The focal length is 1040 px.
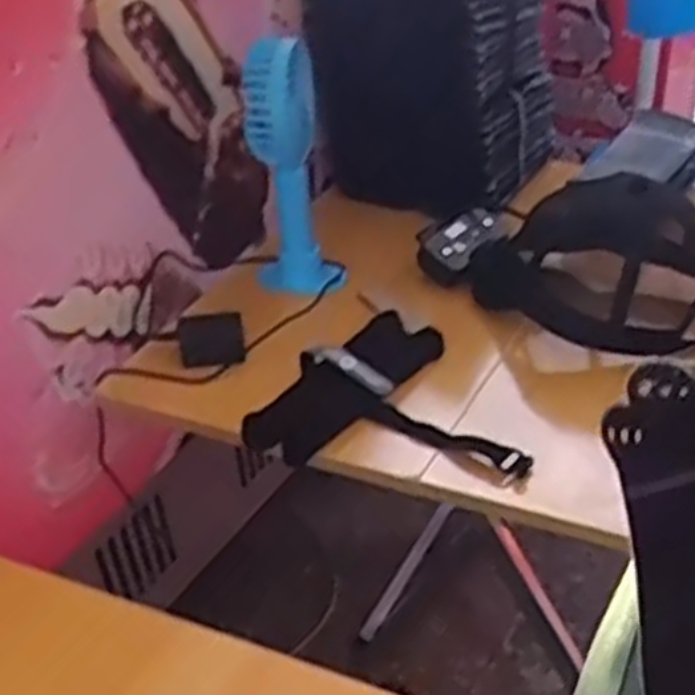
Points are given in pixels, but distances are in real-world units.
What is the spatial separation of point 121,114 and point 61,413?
257mm

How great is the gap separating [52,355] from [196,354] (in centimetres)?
11.8

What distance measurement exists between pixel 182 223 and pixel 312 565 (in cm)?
61.0

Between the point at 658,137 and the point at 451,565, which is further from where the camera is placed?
the point at 451,565

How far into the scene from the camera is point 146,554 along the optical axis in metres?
1.283

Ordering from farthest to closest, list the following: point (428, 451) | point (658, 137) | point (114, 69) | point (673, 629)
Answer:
point (658, 137)
point (114, 69)
point (428, 451)
point (673, 629)

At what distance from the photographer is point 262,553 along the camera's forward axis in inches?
58.00

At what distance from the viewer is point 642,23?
1.640 meters

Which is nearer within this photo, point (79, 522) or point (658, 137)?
point (79, 522)

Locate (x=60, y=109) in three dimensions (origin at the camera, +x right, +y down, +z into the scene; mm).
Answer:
(-216, -177, 874)

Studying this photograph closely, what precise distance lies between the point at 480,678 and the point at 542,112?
2.272ft

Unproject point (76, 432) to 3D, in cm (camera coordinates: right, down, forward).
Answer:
(-24.0, 8.0, 96.8)

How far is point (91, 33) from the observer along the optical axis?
0.882 meters

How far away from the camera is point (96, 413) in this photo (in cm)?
97.2

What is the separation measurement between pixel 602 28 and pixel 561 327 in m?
0.941

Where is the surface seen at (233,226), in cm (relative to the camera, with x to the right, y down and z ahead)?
(-11.6, -12.1, 114.4)

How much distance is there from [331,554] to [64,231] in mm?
708

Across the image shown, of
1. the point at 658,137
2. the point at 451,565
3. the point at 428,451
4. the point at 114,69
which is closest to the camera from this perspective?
the point at 428,451

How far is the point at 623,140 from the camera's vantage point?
123.2 cm

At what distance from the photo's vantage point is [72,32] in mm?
864

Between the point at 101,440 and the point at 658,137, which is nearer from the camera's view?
the point at 101,440

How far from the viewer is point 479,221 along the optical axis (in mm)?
1081

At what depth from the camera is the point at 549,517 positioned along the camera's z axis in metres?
0.759
